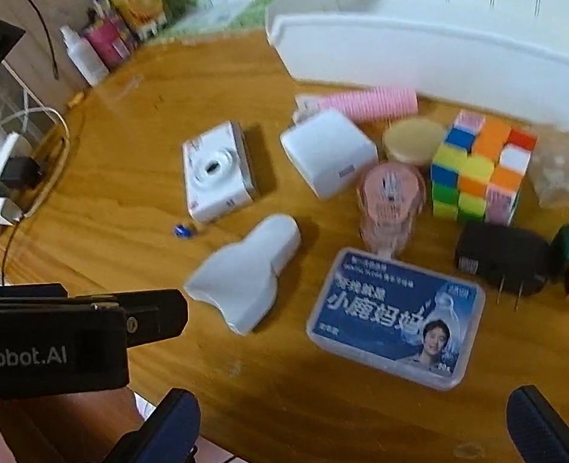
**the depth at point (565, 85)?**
20 centimeters

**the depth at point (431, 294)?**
18 centimeters

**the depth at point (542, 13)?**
32 centimeters

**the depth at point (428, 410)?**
18 centimeters

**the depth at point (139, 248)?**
32 centimeters

